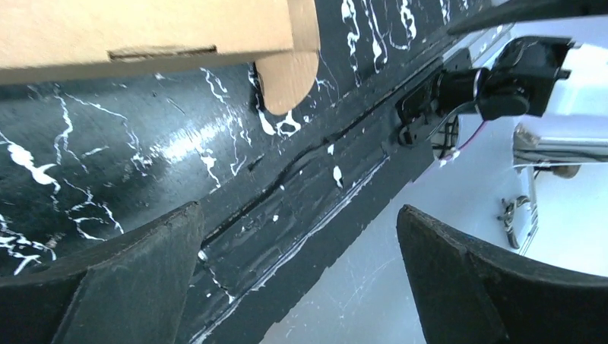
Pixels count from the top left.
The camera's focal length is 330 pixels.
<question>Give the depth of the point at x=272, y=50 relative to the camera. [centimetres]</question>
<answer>23 cm or so.</answer>
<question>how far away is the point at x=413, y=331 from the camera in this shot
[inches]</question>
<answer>The depth is 20 in.</answer>
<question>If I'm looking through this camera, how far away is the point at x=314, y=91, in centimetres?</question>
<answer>Its depth is about 33 cm.</answer>
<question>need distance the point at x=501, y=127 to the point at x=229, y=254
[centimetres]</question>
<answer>Approximately 60 cm.</answer>
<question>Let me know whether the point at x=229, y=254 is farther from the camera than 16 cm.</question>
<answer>Yes.</answer>
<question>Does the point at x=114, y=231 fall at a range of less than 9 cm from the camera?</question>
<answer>No.</answer>
